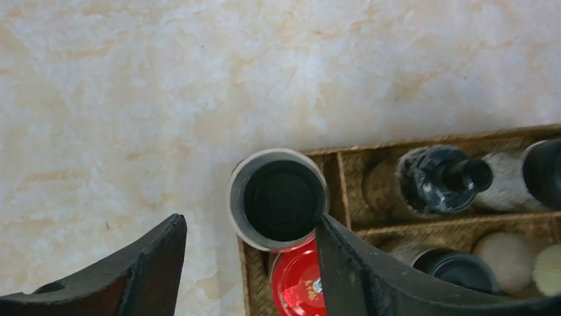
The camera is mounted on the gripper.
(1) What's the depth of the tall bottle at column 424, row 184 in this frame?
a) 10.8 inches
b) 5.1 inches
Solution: a
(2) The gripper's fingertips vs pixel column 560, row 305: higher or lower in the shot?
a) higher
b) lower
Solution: a
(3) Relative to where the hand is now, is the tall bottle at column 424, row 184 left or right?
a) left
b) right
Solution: b
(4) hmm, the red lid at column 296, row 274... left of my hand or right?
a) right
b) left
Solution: a
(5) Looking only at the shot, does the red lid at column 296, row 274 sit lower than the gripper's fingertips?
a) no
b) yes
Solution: b
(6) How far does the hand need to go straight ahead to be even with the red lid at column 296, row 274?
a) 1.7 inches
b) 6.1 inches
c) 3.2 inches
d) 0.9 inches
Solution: d
